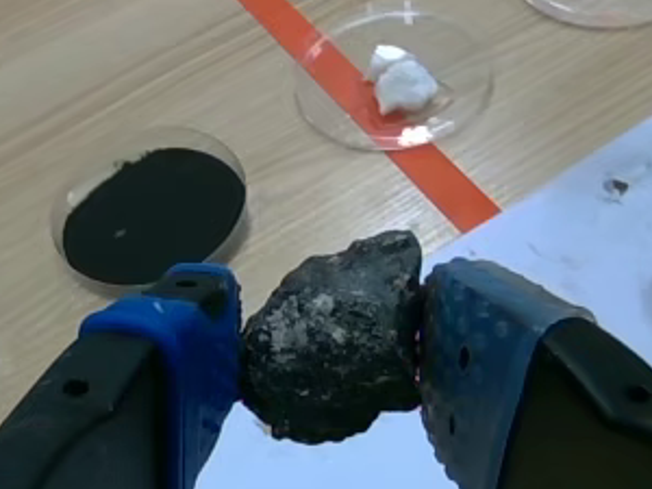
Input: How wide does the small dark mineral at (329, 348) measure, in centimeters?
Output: 3 centimeters
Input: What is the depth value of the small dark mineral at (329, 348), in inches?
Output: 5 inches
